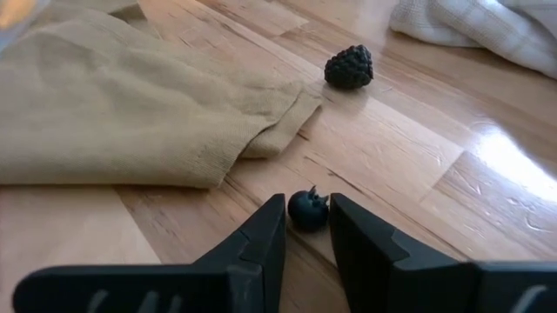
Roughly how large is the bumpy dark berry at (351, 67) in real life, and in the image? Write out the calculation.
Real size: about 2.6 cm
Edge pixels: (323, 72), (371, 64)
Apparent size = sqrt((371 - 323)^2 + (72 - 64)^2) = 49 px
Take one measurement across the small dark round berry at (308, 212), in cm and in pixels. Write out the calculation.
Real size: about 1.6 cm
Edge pixels: (308, 190), (308, 232)
Apparent size = 232 - 190 = 42 px
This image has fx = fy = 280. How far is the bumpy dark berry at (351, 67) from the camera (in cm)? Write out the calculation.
Depth = focal length * real size / apparent size = 280 * 2.6 / 49 = 14.9 cm
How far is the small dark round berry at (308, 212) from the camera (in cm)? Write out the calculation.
Depth = focal length * real size / apparent size = 280 * 1.6 / 42 = 10.7 cm
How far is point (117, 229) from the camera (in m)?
0.108
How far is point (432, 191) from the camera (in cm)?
12.0
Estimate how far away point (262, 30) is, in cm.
21.0
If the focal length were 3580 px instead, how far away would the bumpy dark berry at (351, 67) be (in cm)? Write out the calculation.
Depth = focal length * real size / apparent size = 3580 * 2.6 / 49 = 190.0 cm
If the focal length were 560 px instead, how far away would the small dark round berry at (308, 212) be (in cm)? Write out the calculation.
Depth = focal length * real size / apparent size = 560 * 1.6 / 42 = 21.3 cm
